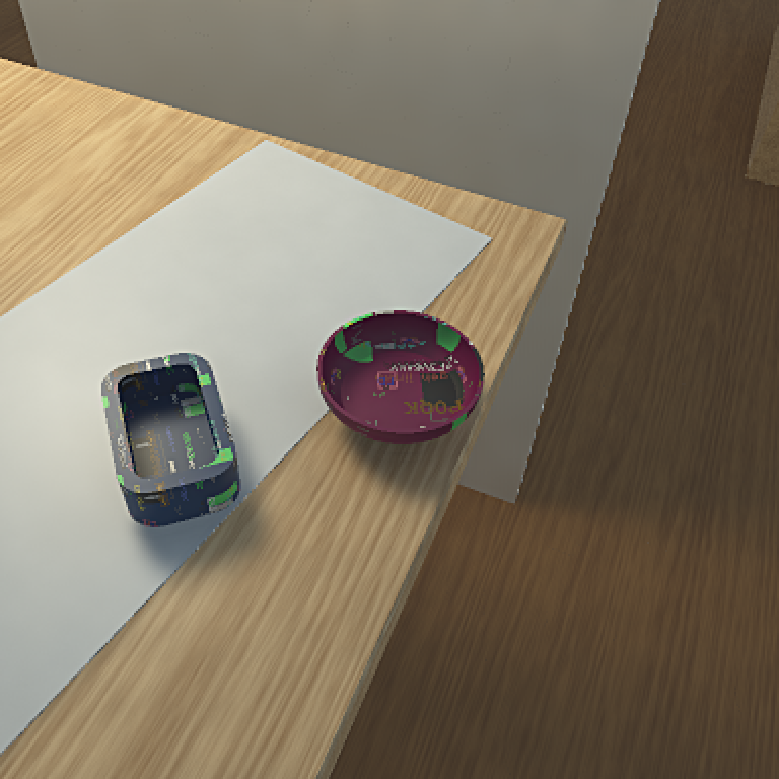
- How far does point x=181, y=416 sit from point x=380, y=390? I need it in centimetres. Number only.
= 11.9
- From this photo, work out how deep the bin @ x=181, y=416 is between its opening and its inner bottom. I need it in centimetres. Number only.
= 2.3
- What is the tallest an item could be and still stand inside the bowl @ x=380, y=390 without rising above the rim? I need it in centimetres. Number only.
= 2.2
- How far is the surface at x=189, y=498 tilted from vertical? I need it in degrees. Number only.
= 0
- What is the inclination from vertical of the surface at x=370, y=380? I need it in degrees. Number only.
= 90
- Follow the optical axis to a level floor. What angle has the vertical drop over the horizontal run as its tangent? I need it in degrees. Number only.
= 48
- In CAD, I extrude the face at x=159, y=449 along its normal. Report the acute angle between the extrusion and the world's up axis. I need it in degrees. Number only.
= 0
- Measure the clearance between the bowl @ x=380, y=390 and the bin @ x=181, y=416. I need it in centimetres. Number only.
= 5.6
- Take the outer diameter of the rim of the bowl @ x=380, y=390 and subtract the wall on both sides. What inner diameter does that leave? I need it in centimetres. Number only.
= 9.5
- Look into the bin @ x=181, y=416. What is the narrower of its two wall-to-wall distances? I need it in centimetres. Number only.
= 4.4
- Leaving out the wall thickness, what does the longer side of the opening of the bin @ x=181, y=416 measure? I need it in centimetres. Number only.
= 7.6
